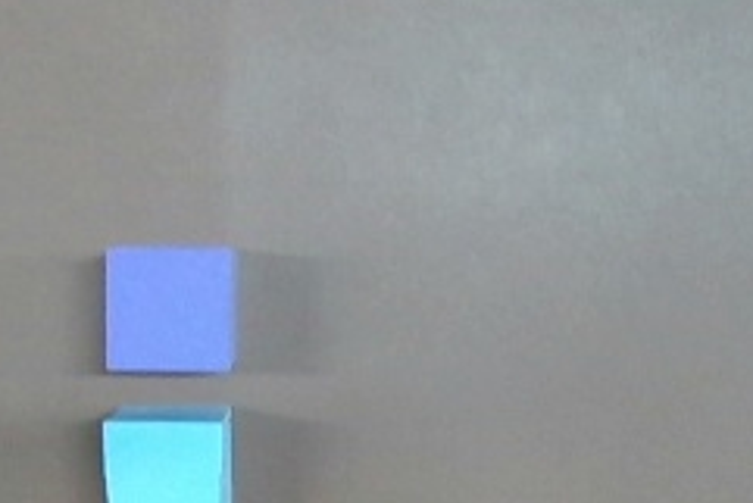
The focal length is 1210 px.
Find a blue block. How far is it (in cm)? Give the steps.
Location: (164, 451)
Opposite edges: (104, 474), (229, 474)
Apparent size = 229 - 104 = 125 px
Actual size ≈ 6.2 cm
Distance from the camera = focal length × actual size / apparent size = 1210 × 6.2 / 125 = 60.0 cm
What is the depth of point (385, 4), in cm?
62.1
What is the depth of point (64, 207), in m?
0.644
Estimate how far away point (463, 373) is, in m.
0.649
